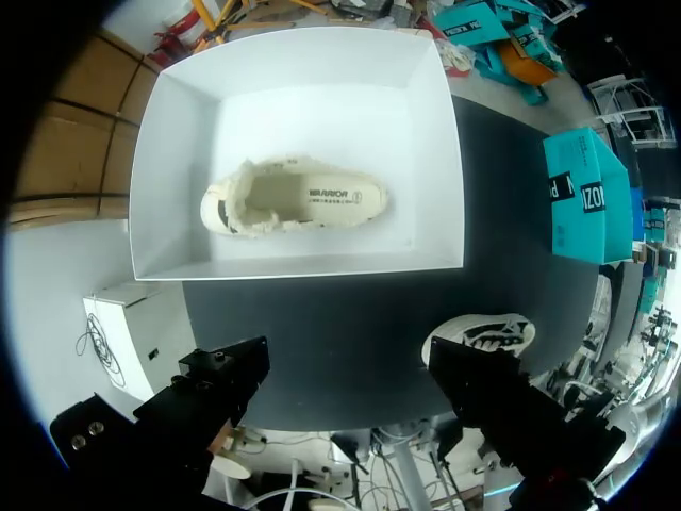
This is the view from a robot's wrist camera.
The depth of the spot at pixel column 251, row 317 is 345 mm.
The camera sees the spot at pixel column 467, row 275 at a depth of 355 mm.
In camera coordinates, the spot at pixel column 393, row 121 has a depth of 318 mm.
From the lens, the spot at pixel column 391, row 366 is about 348 mm away.
